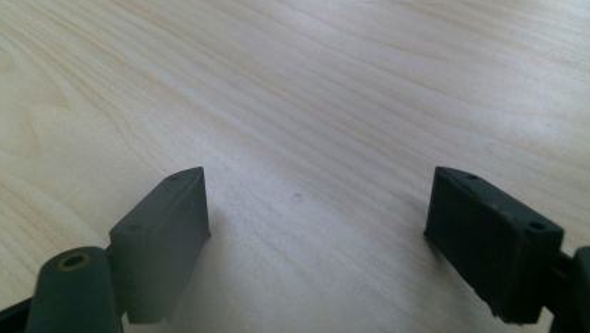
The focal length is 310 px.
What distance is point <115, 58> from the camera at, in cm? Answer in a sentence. Point <115, 58> sits 14.4 cm from the camera.
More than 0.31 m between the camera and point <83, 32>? no
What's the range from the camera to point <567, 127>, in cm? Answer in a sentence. In this image, the depth of point <567, 127> is roughly 12.5 cm.
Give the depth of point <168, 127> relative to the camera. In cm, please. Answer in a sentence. From the lens, point <168, 127> is about 12.4 cm away.
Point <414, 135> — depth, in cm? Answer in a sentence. Point <414, 135> sits 12.3 cm from the camera.
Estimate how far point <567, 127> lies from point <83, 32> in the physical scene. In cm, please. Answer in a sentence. Measured point to point, point <83, 32> and point <567, 127> are 22.2 cm apart.
